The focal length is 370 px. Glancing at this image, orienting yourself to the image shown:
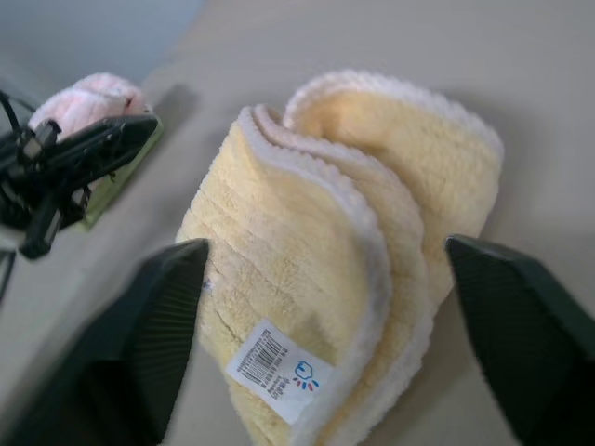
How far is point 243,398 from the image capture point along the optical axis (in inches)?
5.41

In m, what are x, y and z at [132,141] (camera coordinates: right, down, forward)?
(-0.099, -0.050, 0.226)

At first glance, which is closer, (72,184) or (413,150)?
(413,150)

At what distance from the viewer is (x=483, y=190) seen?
0.124 meters

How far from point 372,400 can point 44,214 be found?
0.206 metres

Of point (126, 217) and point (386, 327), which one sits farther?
point (126, 217)

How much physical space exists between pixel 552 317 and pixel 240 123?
151 millimetres

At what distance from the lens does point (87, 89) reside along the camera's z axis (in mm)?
416

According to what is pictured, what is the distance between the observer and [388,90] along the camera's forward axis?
0.144 m

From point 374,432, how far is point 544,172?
4.15 inches

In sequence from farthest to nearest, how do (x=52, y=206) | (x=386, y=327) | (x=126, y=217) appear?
(x=126, y=217) > (x=52, y=206) > (x=386, y=327)

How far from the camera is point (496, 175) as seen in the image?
4.97 inches

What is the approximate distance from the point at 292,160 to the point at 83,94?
14.55 inches

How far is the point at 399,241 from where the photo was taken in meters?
0.118

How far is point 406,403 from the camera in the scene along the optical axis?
11.5 cm

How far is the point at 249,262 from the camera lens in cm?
15.8

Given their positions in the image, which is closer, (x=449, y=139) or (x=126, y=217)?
(x=449, y=139)

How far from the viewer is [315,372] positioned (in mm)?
124

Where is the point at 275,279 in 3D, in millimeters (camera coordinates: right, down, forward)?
(-7, 23, 146)

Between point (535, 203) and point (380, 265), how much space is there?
58 mm

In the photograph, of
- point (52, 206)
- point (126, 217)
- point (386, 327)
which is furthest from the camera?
point (126, 217)

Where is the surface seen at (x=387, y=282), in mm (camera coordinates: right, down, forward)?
(29, 19, 113)

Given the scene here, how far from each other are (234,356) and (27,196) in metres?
0.166
